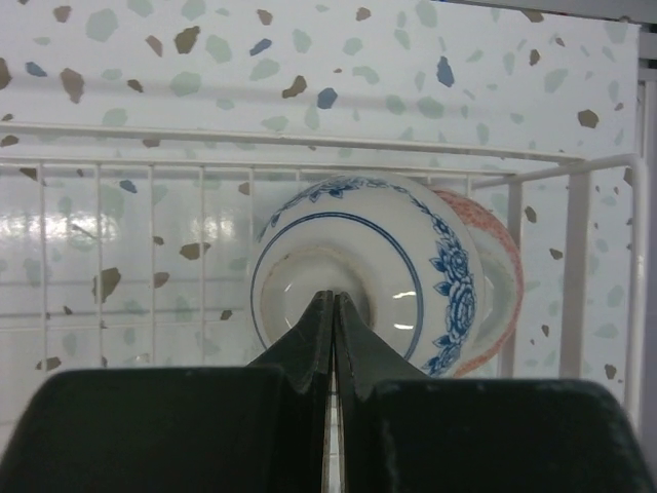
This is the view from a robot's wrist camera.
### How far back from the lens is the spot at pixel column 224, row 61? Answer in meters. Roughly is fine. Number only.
0.26

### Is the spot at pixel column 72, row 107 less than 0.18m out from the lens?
no

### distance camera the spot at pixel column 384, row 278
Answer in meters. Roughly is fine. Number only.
0.15

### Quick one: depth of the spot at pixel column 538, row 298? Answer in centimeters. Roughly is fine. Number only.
31

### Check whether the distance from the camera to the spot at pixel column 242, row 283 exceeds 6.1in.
yes

